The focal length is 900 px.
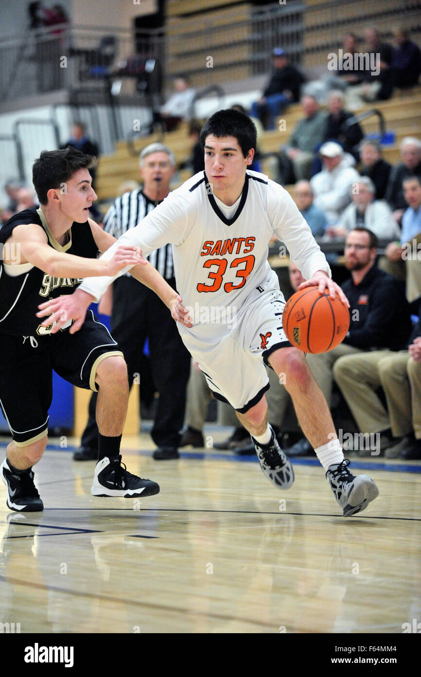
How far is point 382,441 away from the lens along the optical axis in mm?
6949

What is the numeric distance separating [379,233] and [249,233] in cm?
485

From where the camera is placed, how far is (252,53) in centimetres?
1709

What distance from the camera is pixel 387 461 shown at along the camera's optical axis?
21.4 ft

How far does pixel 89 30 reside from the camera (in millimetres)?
19719

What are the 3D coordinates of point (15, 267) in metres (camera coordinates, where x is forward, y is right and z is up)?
(4.14, -0.90, 0.33)

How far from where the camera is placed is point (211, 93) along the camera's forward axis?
55.5 ft

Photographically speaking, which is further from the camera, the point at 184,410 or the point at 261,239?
the point at 184,410

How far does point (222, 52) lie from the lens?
1784 centimetres

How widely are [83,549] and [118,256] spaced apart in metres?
1.20

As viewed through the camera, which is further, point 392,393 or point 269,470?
point 392,393

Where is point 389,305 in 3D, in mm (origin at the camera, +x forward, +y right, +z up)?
(6926, 1379, 257)

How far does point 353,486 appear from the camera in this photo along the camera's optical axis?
3.89m

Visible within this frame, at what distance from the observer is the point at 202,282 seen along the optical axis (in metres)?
4.50

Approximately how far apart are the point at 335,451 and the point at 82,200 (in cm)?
164

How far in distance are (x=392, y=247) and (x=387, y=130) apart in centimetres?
589

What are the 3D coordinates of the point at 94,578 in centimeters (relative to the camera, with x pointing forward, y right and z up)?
(296, -38, -79)

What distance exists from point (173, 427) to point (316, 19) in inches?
440

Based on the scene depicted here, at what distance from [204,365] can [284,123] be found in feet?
30.9

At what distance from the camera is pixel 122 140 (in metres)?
18.0
